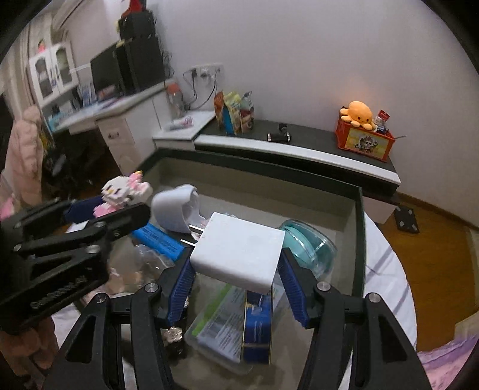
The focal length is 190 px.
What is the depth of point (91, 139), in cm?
161.2
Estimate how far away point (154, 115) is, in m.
0.970
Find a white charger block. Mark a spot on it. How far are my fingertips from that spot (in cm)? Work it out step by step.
Where the fingertips would meet: at (237, 256), depth ~ 12.9 cm
White charger block: at (238, 252), depth ~ 10.0 cm
Ahead = object depth - fingertip depth = 10.0 - 12.9 = -2.9 cm
Right of the fingertips ~ 0.0 cm
Down from the fingertips ~ -1.1 cm
Distance = sqrt(ahead**2 + right**2 + down**2) = sqrt((-2.9)**2 + 0.0**2 + (-1.1)**2) = 3.1 cm
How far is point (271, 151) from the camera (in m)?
0.855
